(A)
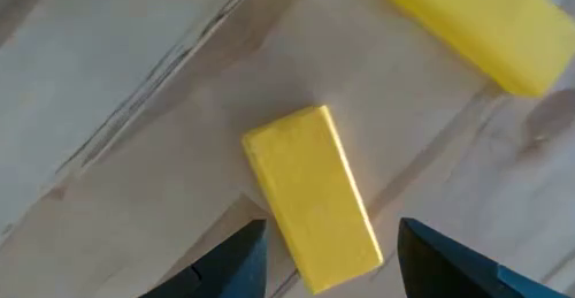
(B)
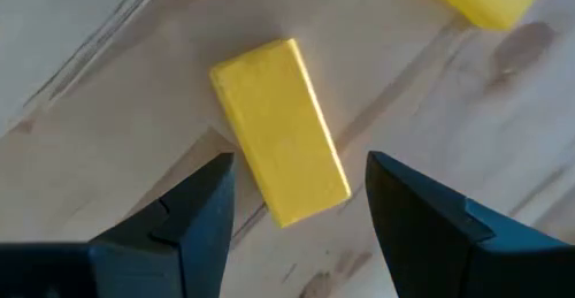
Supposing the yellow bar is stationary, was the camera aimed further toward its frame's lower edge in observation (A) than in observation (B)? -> No
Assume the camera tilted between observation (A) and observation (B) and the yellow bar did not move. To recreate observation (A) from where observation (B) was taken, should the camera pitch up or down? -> Up
